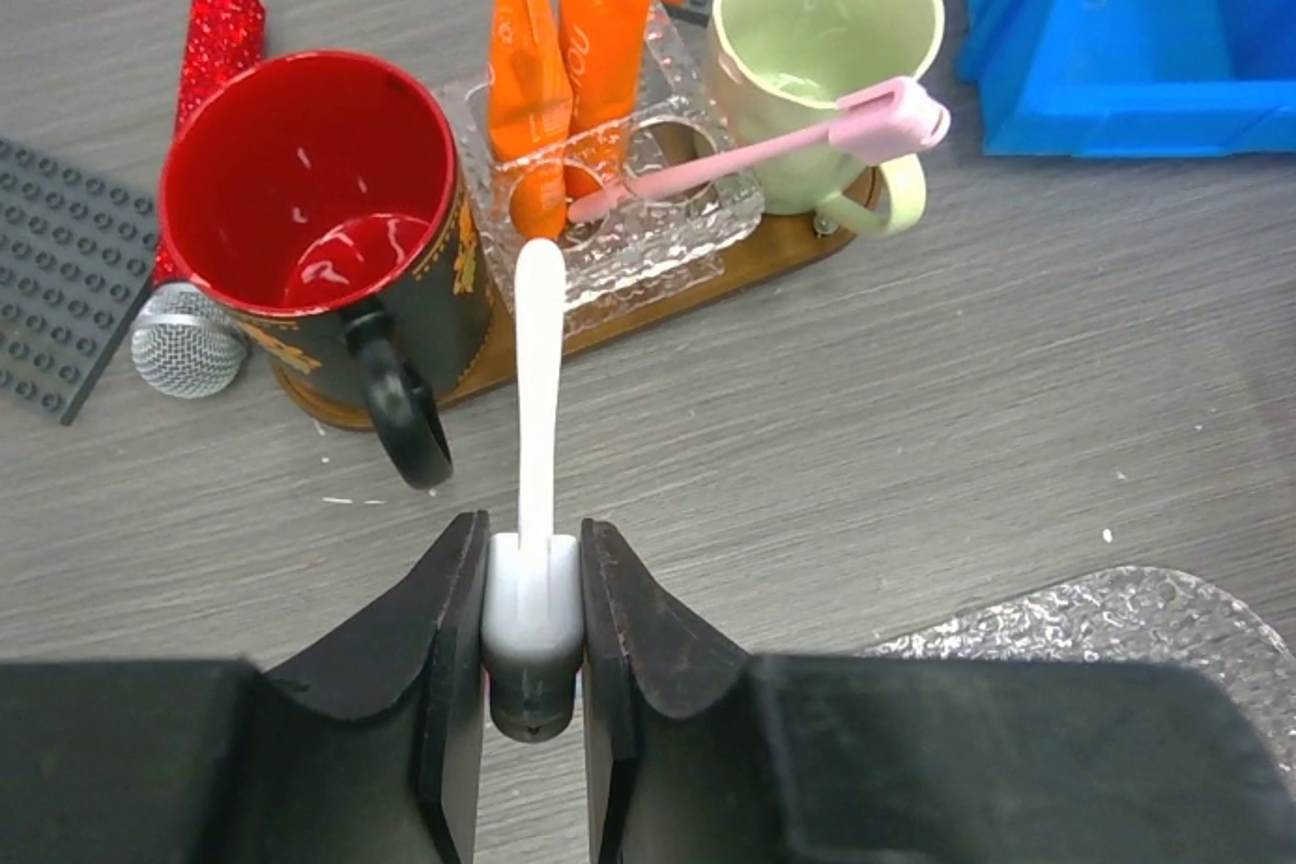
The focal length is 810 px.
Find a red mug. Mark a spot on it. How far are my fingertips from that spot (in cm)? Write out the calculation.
Where the fingertips would meet: at (526, 537), depth ≈ 14.9 cm
Red mug: at (315, 216), depth ≈ 36.2 cm
Ahead = object depth - fingertip depth = 36.2 - 14.9 = 21.3 cm
Right of the fingertips ≈ -10.0 cm
Down from the fingertips ≈ -11.8 cm
Straight-line distance = √(ahead² + right² + down²) = √(21.3² + (-10.0)² + (-11.8)²) = 26.3 cm
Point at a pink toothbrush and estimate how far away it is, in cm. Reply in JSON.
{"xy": [892, 122], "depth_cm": 22.7}
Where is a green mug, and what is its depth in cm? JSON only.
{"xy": [810, 43], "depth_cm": 36.4}
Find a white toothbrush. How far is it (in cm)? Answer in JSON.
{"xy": [530, 586], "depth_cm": 12.6}
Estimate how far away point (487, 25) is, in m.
0.456
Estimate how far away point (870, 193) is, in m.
0.383
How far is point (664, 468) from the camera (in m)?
0.379
